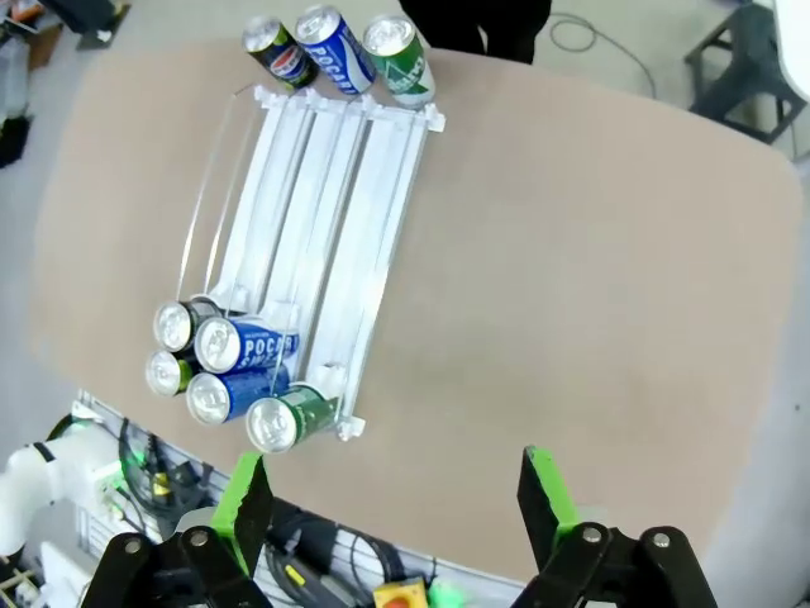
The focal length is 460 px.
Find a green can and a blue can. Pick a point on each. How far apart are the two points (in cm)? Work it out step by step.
Green can: at (282, 421), depth ≈ 39.2 cm
Blue can: at (218, 399), depth ≈ 40.7 cm
Difference in the image plane ≈ 7.0 cm
Depth difference = 40.7 - 39.2 = 1.5 cm
Straight-line distance = √(difference in the image plane² + depth difference²) = √(7.0² + 1.5²) = 7.2 cm
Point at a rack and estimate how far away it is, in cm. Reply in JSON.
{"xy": [333, 165], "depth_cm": 52.2}
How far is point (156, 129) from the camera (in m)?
0.594
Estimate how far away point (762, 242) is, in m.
0.422
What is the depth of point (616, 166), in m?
0.459
